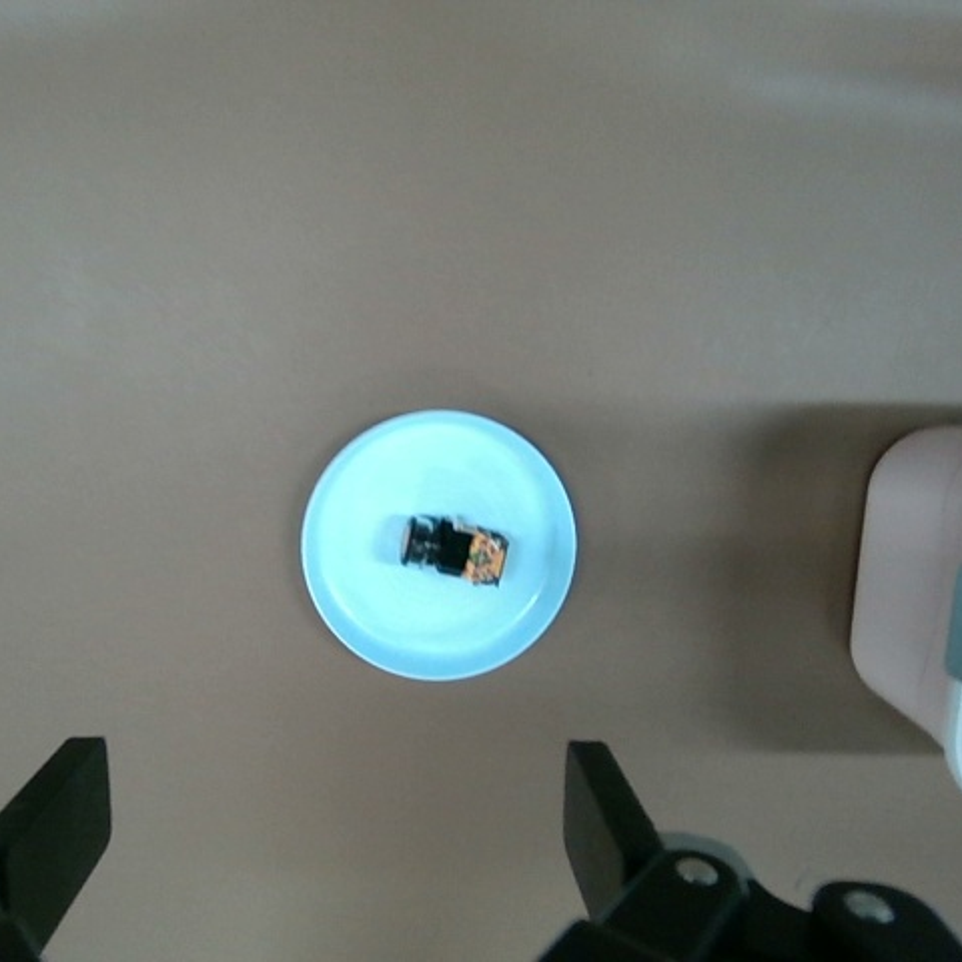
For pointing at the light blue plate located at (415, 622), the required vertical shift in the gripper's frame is down.
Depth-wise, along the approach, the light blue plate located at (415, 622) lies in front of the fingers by 38.1 cm.
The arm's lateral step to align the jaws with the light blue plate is 3.1 cm to the right.
